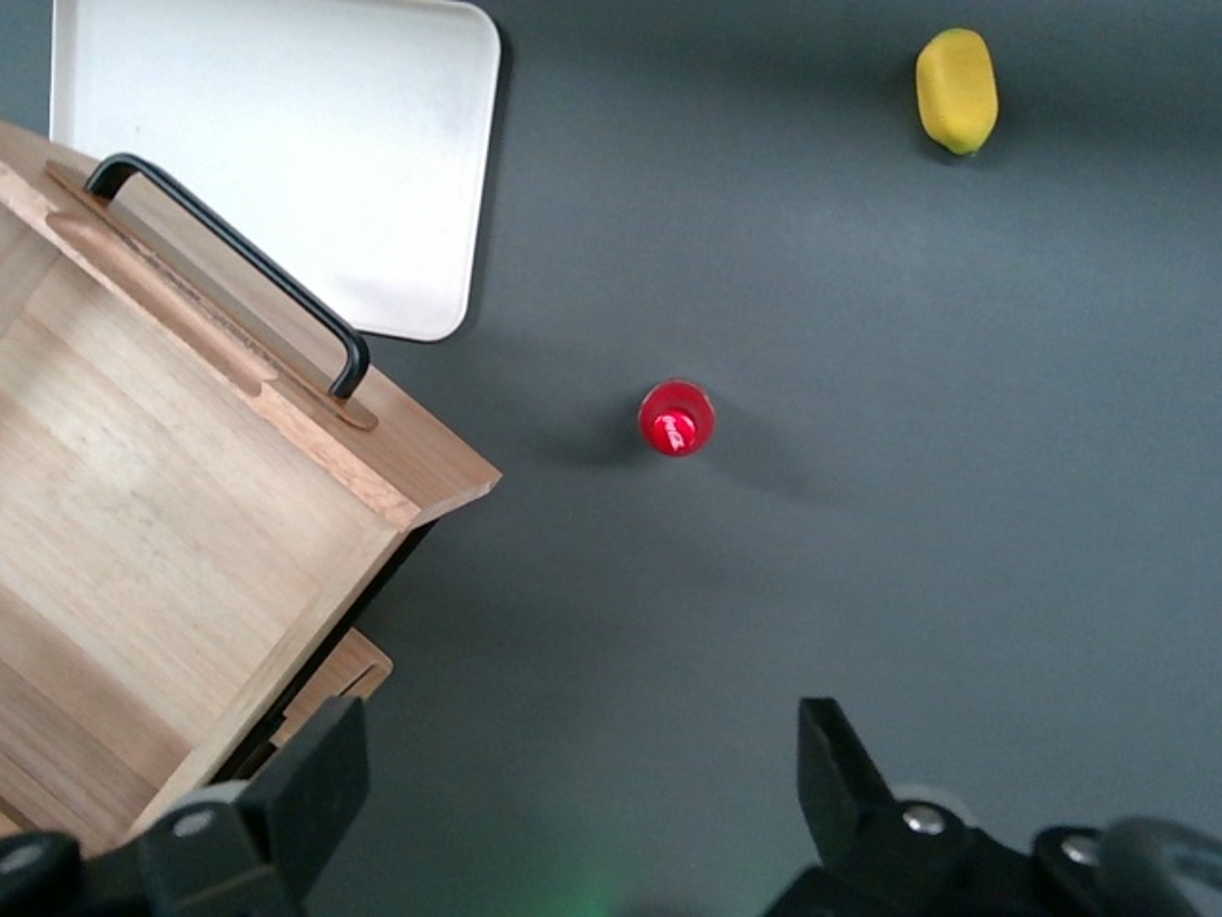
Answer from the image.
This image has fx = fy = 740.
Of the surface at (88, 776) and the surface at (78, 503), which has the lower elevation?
the surface at (78, 503)
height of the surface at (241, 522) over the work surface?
~8.4 inches
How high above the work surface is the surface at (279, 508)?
~8.4 inches
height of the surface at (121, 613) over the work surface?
~8.6 inches
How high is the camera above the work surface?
~24.6 inches
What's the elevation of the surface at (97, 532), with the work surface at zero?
~8.4 inches
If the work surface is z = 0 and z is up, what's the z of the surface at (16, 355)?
~8.2 inches
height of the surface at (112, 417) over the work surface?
~8.3 inches
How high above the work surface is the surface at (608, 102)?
~0.0 inches
